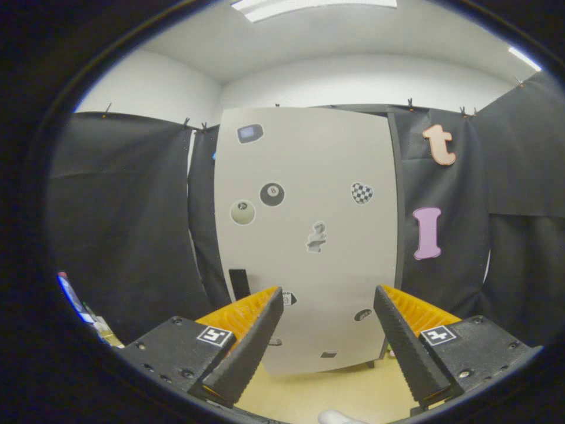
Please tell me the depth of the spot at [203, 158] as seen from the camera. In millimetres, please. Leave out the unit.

1193

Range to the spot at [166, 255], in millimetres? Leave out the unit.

996

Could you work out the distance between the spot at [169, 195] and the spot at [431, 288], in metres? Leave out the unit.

1.673

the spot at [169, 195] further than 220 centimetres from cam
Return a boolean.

false

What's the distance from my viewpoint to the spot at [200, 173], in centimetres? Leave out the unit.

118.1

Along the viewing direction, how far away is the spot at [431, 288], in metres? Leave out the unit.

0.752

